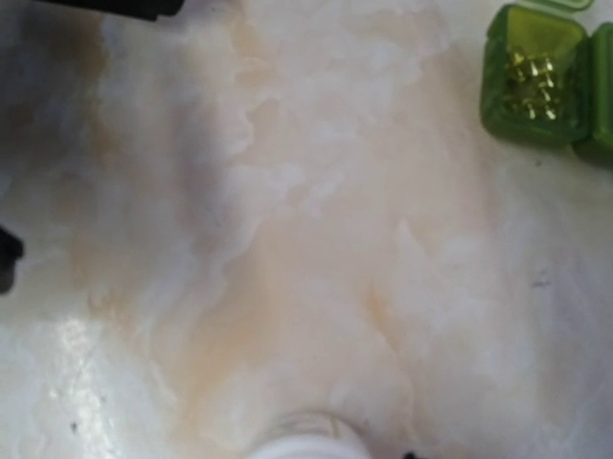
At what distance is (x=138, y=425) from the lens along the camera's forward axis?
0.124m

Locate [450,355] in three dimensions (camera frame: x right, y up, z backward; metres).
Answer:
(0.040, -0.034, -0.127)

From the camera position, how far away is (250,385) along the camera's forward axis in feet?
0.413

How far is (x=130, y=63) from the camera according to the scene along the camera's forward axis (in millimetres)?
148

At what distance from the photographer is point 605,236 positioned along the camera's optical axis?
134 mm

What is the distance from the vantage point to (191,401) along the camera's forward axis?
0.410 feet

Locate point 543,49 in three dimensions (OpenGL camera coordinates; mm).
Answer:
(77, 57, -140)

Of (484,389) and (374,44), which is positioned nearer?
(484,389)

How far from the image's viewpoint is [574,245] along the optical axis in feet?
0.437

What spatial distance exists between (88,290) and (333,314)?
2.74 inches

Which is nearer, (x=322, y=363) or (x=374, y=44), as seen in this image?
(x=322, y=363)

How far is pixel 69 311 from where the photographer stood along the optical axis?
0.428ft

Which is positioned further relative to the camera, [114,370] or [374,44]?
[374,44]

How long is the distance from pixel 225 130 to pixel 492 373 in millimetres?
103

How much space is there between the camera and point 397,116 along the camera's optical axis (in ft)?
0.468

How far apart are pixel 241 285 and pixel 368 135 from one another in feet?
0.186

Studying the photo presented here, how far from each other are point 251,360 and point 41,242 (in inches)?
2.82

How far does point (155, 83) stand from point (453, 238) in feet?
0.333

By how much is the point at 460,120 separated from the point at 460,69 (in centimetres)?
1.8

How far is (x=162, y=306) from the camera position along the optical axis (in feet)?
0.429

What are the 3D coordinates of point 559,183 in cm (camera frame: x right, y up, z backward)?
(7.8, 1.4, -13.8)
